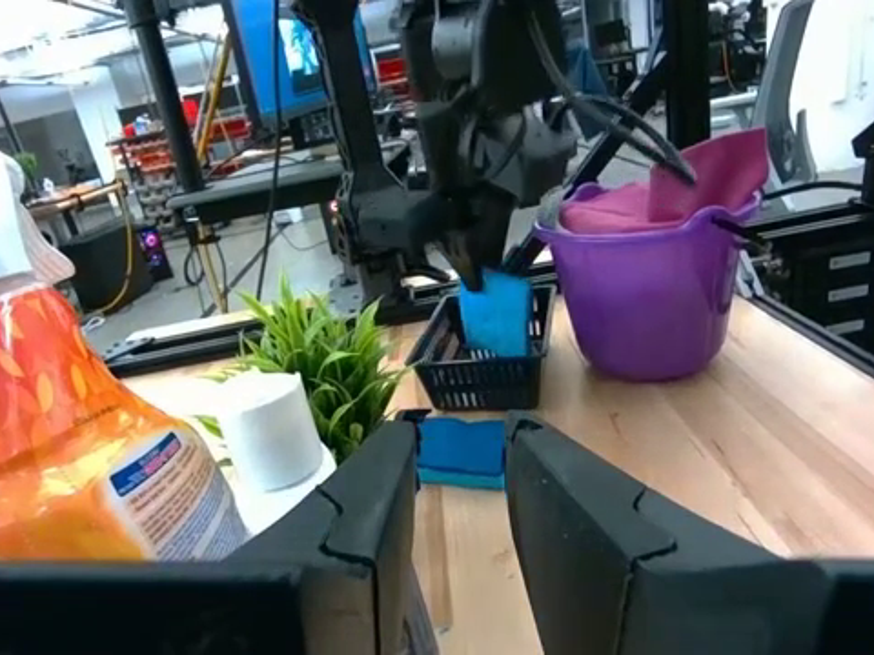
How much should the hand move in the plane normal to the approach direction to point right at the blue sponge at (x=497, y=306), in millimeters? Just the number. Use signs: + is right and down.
[65, 93]
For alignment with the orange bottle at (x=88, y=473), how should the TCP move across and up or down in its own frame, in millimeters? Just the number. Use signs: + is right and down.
[-109, 47]
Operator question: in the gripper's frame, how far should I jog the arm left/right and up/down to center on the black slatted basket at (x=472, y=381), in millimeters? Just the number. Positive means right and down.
[40, 139]
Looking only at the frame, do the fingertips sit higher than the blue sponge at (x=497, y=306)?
No.
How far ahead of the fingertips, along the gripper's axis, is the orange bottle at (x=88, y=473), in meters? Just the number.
0.059
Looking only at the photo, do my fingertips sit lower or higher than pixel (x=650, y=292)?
Lower.
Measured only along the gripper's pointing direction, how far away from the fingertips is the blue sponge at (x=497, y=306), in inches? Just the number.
15.0
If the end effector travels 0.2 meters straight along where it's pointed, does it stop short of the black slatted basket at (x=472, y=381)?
Yes.
